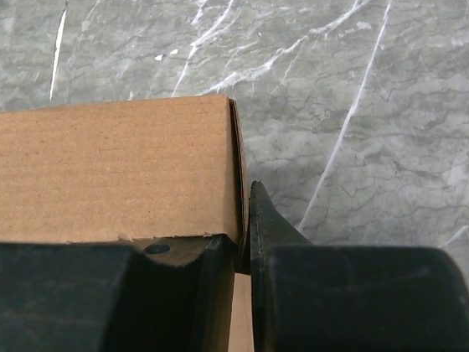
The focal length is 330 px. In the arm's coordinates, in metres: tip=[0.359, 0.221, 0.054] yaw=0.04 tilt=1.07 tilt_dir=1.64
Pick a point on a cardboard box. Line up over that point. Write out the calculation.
Cardboard box: at (136, 169)
Spot straight below the gripper: (244, 189)
Error right in the picture ≈ -0.026 m
Error up in the picture ≈ 0.002 m
Picture right, in the arm's axes = (cos(yaw), sin(yaw)) = (cos(0.04), sin(0.04)) = (0.999, 0.040)
Picture up, in the arm's axes = (-sin(yaw), cos(yaw)) = (-0.040, 0.999)
Move = error right * picture right + error up * picture up = -0.026 * (0.999, 0.040) + 0.002 * (-0.040, 0.999) = (-0.026, 0.001) m
New position = tip + move = (0.359, 0.221) + (-0.026, 0.001) = (0.333, 0.222) m
Length of the move = sqrt((-0.026)^2 + 0.001^2) = 0.026 m
Lined up before the move (within 0.02 m)? 0.026 >= 0.02, so no
